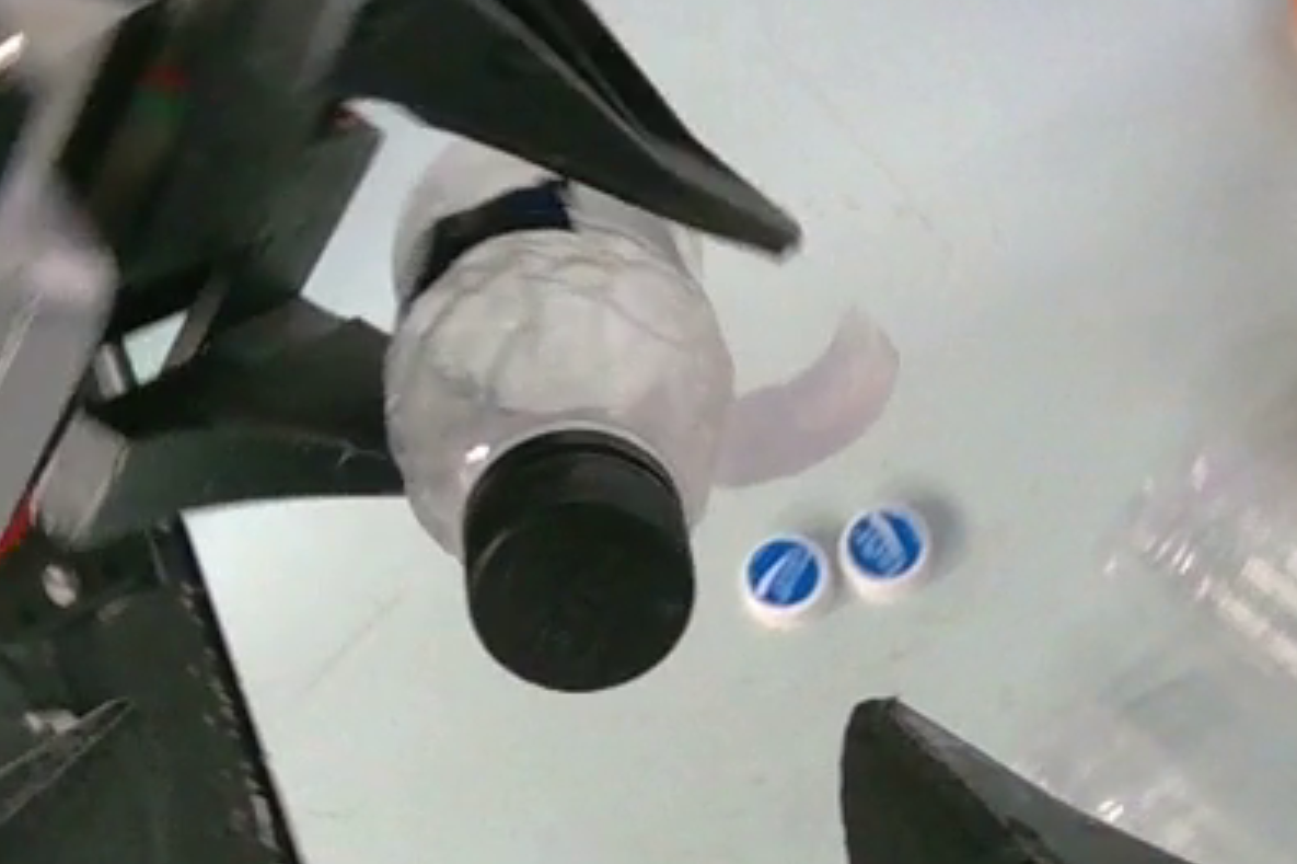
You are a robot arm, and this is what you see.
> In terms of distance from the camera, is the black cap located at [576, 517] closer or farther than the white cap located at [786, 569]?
closer
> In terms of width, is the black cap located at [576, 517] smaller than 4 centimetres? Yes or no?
yes
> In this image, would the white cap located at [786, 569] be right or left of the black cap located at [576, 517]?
right
